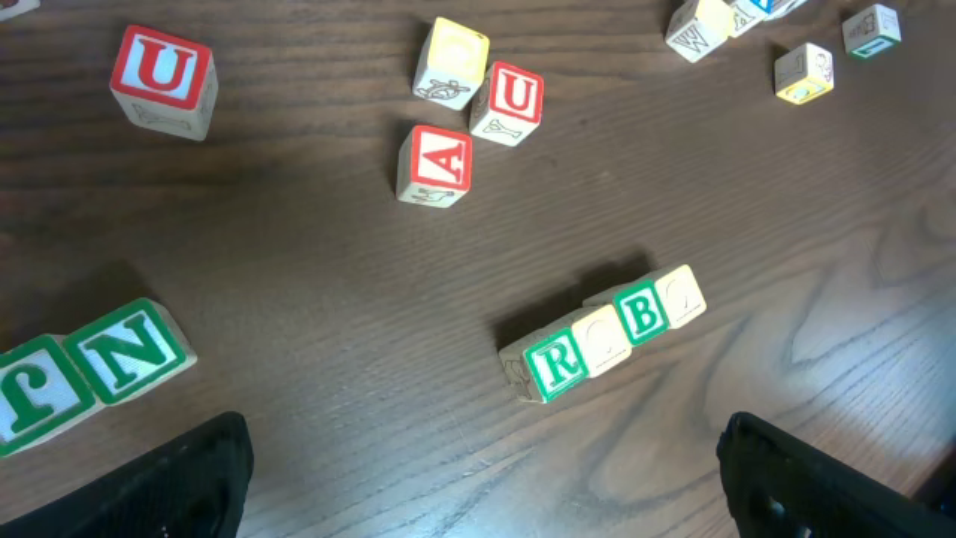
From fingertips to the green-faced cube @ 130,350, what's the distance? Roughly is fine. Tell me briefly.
It's 0.15 m.
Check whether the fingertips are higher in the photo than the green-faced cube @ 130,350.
No.
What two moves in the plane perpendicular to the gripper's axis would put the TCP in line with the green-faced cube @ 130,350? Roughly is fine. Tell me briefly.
Shift 0.13 m left and 0.03 m down.
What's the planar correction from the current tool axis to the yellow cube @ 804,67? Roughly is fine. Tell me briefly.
The gripper should go 0.25 m right and 0.05 m up.
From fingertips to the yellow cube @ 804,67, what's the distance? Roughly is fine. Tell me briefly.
It's 0.41 m.
